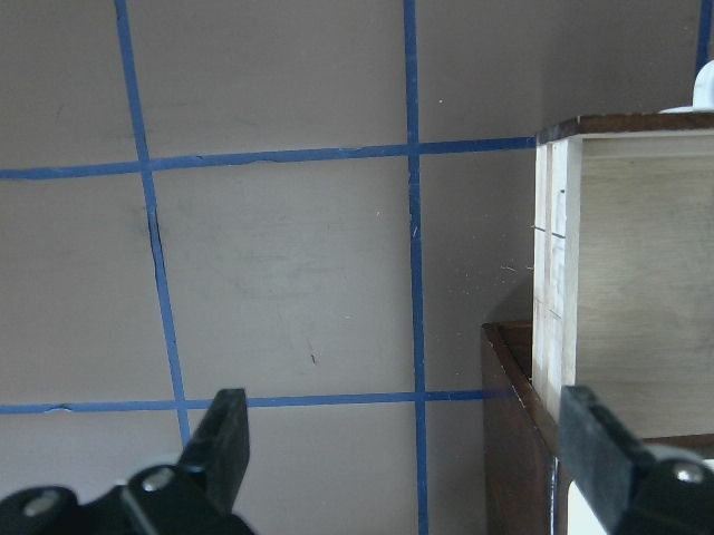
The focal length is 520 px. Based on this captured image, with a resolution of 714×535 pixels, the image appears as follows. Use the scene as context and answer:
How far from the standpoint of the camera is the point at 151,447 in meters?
0.534

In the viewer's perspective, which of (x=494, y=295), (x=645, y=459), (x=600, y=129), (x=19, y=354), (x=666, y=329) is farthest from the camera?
(x=19, y=354)

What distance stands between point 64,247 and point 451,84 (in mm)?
382

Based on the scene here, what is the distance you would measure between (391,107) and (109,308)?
12.74 inches

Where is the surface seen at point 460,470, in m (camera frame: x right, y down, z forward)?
(0.095, 0.207, 0.527)

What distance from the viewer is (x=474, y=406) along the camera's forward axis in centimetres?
51.0

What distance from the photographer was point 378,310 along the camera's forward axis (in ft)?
1.606

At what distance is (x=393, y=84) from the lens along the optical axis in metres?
0.441

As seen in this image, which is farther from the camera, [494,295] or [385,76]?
[494,295]

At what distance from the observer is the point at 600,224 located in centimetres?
34.7

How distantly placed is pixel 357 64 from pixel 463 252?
0.615ft

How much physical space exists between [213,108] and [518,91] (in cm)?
26.0

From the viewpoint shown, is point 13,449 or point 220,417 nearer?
point 220,417

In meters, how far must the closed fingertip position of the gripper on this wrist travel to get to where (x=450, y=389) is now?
0.363

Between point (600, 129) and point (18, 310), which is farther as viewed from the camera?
point (18, 310)

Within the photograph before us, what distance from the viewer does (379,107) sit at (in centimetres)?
44.6

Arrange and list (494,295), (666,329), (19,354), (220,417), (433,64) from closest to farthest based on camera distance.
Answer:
(220,417) → (666,329) → (433,64) → (494,295) → (19,354)

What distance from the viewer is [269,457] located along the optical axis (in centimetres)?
53.2

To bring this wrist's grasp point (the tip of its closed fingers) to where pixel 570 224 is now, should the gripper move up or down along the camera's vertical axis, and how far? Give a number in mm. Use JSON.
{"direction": "up", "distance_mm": 62}

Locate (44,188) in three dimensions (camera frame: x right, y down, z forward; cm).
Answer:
(-29.2, -7.0, 47.2)

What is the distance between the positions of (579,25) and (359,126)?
197 millimetres

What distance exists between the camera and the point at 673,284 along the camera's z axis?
35.1 cm

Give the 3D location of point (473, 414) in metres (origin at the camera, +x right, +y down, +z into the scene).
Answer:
(0.106, 0.145, 0.512)

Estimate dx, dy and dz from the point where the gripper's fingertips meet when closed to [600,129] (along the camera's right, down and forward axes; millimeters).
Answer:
(111, -110, 112)

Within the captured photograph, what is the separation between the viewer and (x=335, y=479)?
535 millimetres

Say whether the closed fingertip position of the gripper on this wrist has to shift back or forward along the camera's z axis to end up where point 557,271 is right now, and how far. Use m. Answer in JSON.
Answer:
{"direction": "forward", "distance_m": 0.158}
